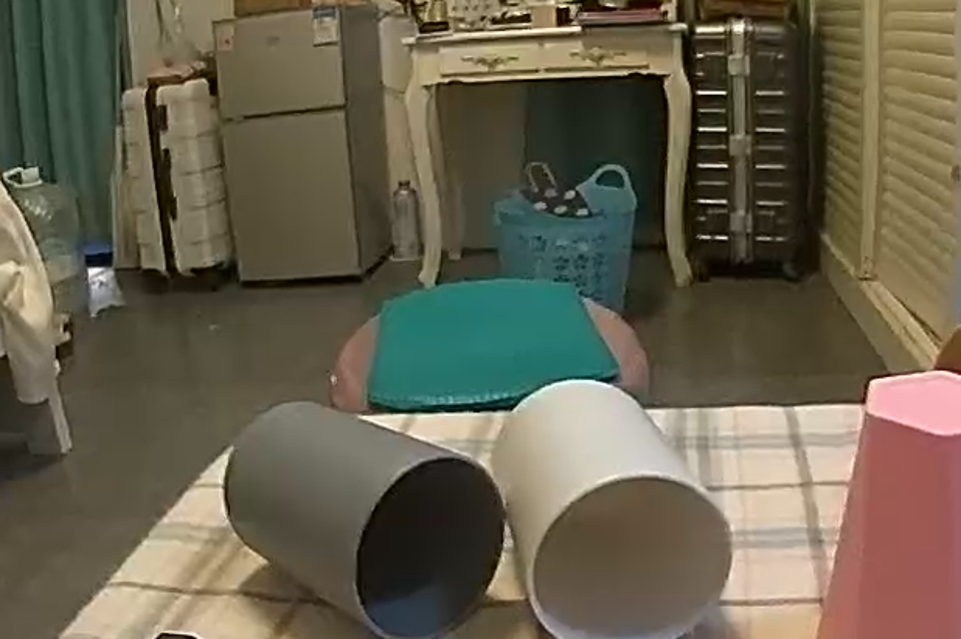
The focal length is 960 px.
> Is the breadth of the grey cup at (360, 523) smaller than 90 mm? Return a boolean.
True
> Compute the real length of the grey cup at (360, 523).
113 mm, roughly.
